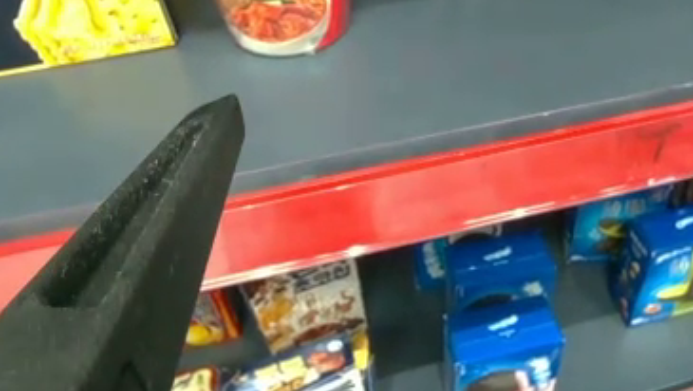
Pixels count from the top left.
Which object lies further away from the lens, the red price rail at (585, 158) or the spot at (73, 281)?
The red price rail at (585, 158).

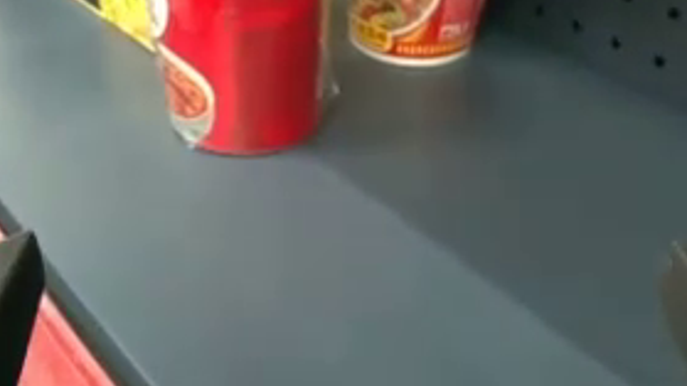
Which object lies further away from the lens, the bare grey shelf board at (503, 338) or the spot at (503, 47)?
The spot at (503, 47).

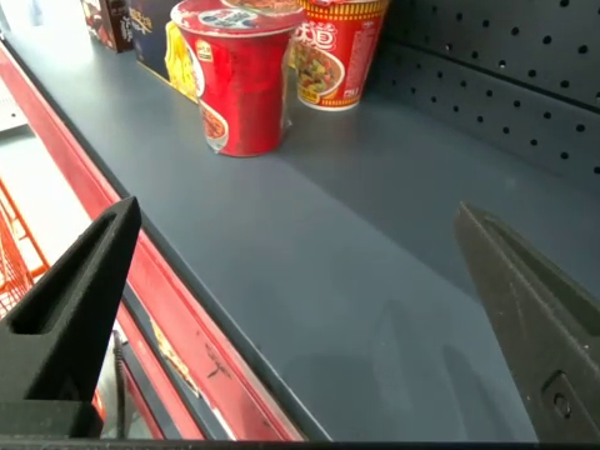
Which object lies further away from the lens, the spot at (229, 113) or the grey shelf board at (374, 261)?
The spot at (229, 113).

